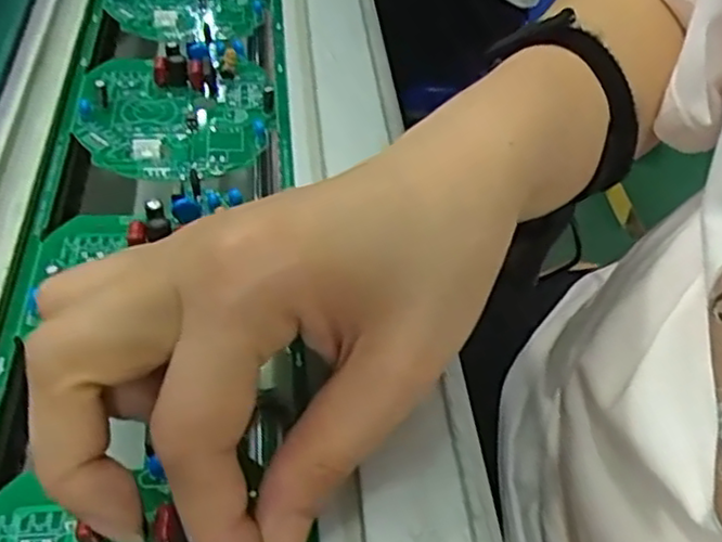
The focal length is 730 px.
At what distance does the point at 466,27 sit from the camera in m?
1.022

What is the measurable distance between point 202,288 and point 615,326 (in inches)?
6.93

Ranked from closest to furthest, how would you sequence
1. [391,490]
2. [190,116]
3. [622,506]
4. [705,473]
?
[391,490], [705,473], [622,506], [190,116]

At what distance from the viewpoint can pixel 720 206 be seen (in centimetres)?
24.8

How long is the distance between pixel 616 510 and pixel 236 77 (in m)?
0.238

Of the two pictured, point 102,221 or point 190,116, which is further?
point 190,116

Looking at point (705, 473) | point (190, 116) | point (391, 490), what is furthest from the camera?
point (190, 116)

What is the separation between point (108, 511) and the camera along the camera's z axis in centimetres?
16.7

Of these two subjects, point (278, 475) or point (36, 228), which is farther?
point (36, 228)

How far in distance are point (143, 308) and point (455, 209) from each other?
0.083 meters

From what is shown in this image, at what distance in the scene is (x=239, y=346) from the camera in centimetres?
16.1

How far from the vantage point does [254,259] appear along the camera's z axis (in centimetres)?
16.1

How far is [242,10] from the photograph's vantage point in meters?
0.376

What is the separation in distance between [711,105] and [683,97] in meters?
0.017

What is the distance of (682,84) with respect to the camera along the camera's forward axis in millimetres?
299

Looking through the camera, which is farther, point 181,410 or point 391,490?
point 391,490

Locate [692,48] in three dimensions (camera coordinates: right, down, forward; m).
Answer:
(0.134, -0.090, 0.293)

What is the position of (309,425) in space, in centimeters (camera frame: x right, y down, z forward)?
(-1.3, 3.8, 17.8)

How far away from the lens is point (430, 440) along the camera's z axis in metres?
0.205

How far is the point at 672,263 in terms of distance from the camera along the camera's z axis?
282 millimetres

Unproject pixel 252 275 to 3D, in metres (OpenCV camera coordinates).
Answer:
(-0.024, 0.001, 0.159)

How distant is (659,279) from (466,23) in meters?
0.819
